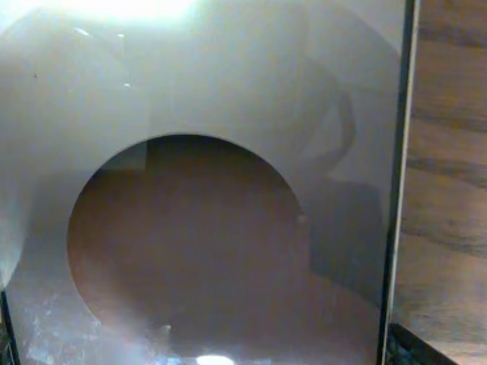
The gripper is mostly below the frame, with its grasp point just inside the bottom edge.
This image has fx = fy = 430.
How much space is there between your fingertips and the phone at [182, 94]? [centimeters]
5.7cm
